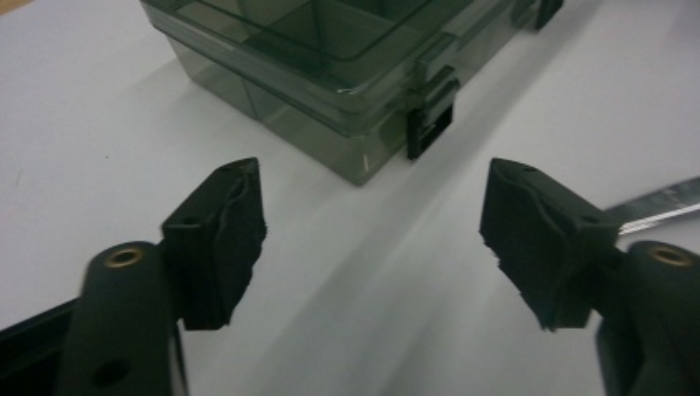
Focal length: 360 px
**Question:** Say which is nearer to the lens: point (172,195) or point (80,28).
(A) point (172,195)
(B) point (80,28)
**Answer:** (A)

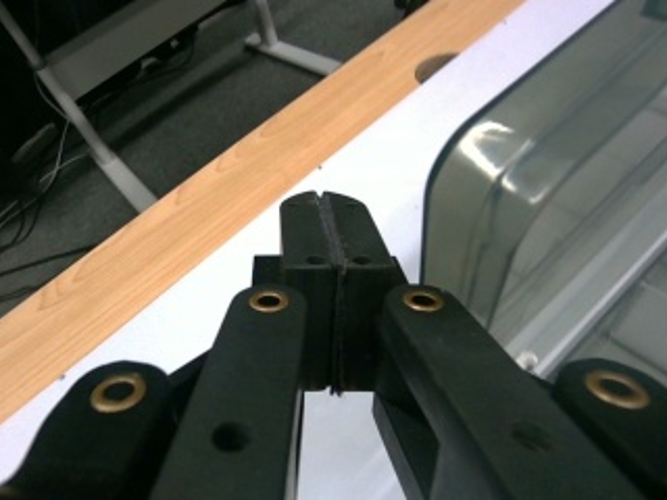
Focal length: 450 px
**Question:** Say which is nearer to the lens: point (651,457) or point (228,155).
(A) point (651,457)
(B) point (228,155)
**Answer:** (A)

